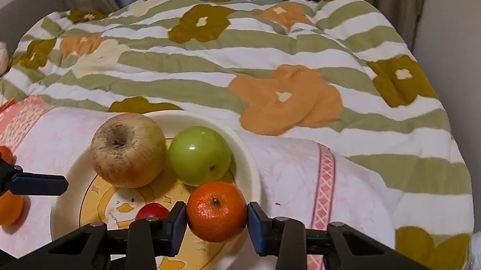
**Question:** What distance separates the mandarin at (217, 211) from the pink-patterned cloth at (296, 173) in cm?
**Answer:** 13.4 cm

**Question:** For a two-finger grasp, how wide is the mandarin in cm?
**Answer:** 3.2 cm

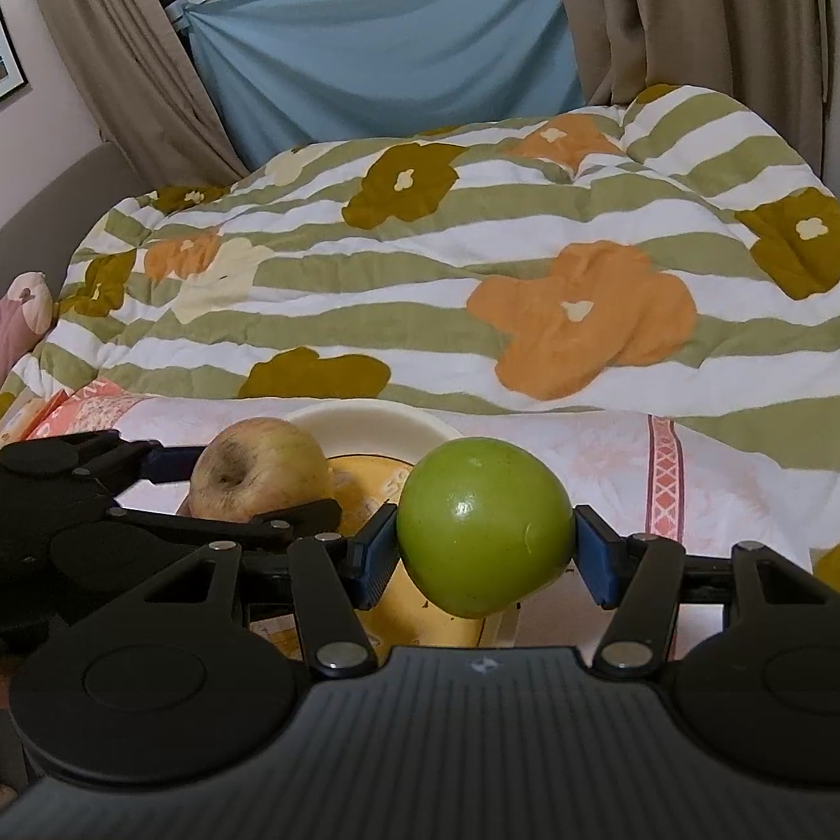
**Question:** What distance separates the green apple at (484, 523) from the green-striped flowered quilt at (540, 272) in cm?
**Answer:** 55.8 cm

**Question:** For a two-finger grasp, how wide is the green apple in cm?
**Answer:** 4.7 cm

